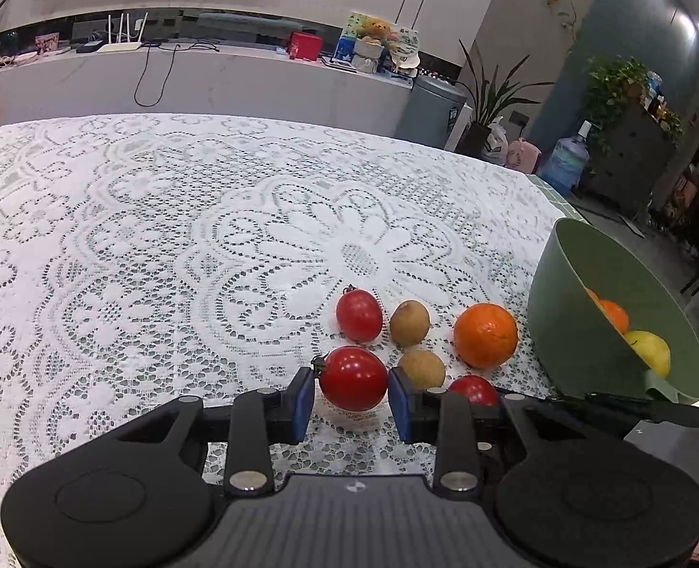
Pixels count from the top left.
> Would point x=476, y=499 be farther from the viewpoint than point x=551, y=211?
No
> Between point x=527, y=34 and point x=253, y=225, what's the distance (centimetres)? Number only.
232.8
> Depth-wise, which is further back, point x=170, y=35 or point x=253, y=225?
point x=170, y=35
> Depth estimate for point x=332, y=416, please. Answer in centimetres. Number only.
17.5
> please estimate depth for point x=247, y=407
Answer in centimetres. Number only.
9.4
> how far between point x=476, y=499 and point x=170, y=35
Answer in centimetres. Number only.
191.0
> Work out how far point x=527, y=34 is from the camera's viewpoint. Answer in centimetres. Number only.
161.5
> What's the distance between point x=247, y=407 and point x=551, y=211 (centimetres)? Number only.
59.0
